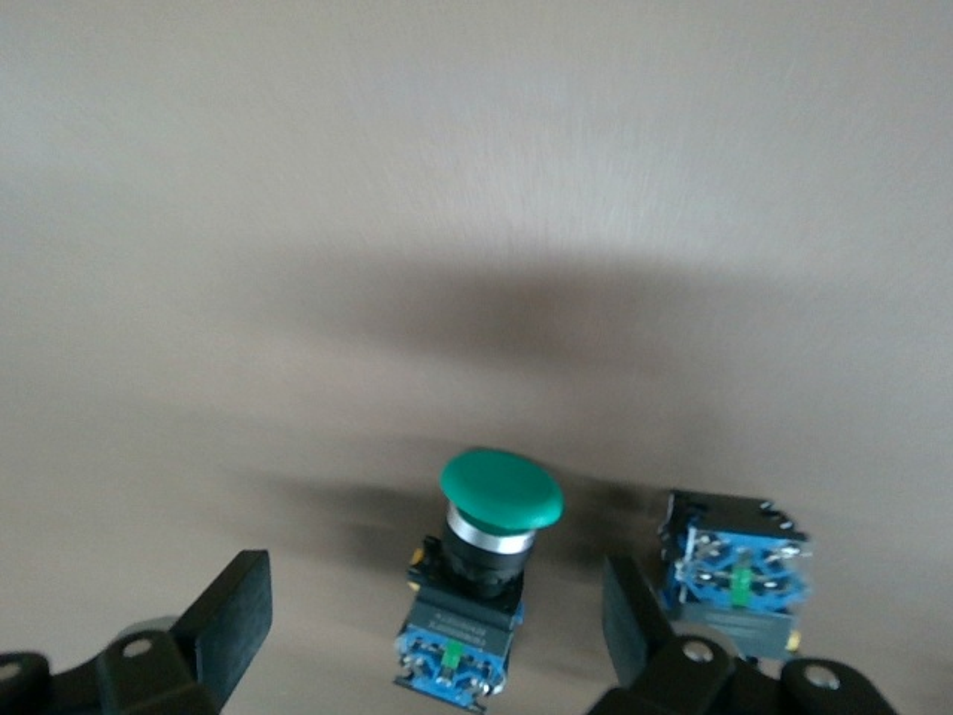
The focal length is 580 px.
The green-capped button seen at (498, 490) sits 17.4 centimeters from the camera.
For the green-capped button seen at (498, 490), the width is 3.6 centimeters.
